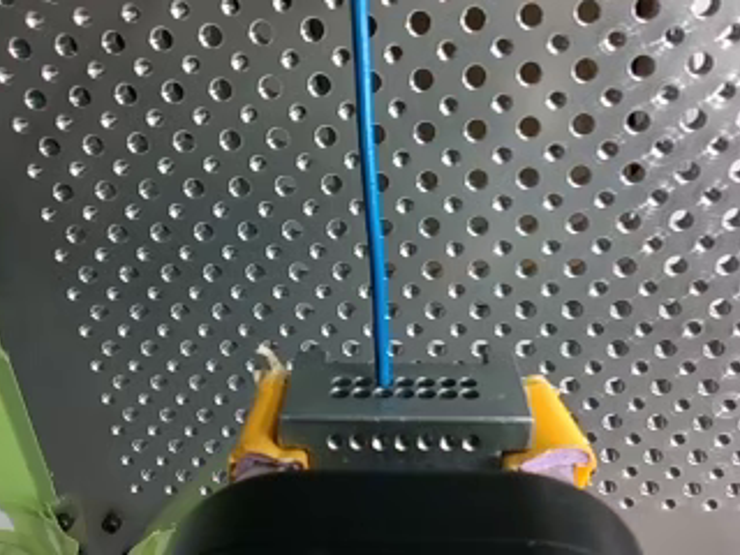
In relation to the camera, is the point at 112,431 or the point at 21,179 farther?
the point at 112,431

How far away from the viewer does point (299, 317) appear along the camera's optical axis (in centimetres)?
32.1

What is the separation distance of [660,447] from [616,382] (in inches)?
1.61

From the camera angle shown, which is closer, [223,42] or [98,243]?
[223,42]

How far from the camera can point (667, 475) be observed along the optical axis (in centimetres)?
32.9

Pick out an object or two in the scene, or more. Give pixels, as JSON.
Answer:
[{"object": "connector", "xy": [401, 401]}]

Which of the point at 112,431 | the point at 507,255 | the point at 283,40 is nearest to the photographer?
the point at 283,40

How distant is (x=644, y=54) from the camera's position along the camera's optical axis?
25.1 cm

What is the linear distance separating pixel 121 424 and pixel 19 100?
0.166 metres

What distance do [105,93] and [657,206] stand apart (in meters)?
0.226

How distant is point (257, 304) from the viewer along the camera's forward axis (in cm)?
32.3

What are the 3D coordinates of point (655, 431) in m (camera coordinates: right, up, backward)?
(0.133, -0.072, -0.319)

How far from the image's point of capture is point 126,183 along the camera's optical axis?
0.305 m

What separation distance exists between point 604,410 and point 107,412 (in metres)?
0.249

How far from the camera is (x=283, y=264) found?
0.310 meters

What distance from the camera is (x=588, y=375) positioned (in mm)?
312

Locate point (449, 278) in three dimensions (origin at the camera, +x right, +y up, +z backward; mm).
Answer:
(35, -1, -301)

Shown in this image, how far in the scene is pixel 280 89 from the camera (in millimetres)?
278
